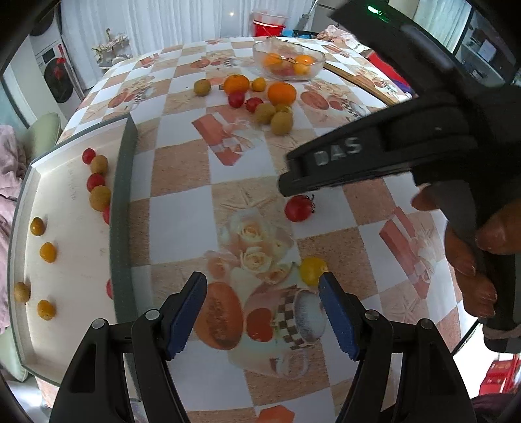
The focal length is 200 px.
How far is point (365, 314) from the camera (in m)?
0.07
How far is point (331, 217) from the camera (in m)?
0.18
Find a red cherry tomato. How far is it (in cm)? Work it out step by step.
Position in the image: (299, 207)
Endpoints: (285, 208), (314, 208)
Size in pixels = 314 - 285 = 29 px
Physical size: about 2.5 cm
Depth = focal length * physical size / size in pixels = 200 * 2.5 / 29 = 17.2 cm
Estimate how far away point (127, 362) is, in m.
0.09
